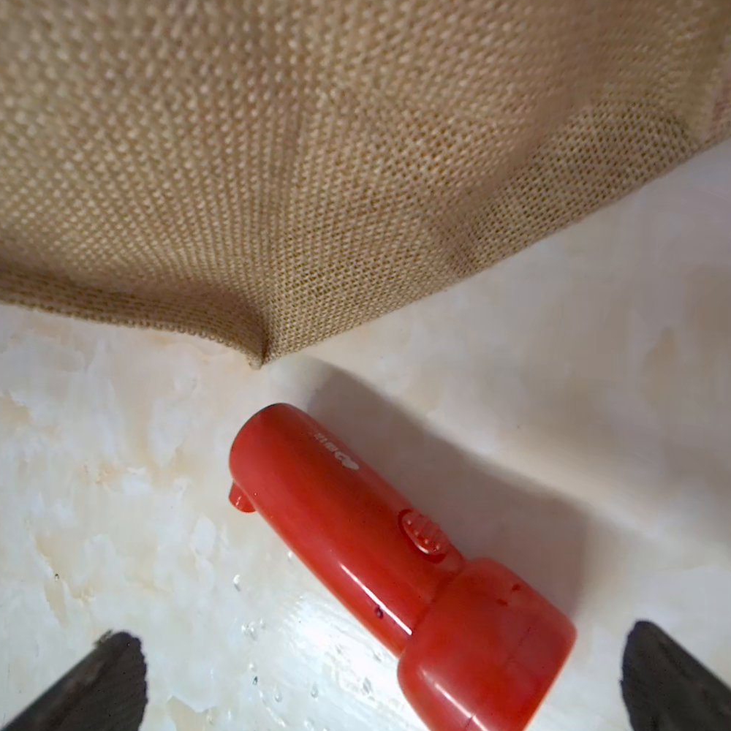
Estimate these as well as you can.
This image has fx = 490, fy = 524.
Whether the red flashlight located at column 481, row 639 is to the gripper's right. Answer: yes
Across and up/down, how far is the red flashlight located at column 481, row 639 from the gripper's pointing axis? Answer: You'd move 2.4 centimetres right and 2.3 centimetres down.
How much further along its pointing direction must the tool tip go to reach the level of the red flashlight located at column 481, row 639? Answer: I'd say 2.1 centimetres.
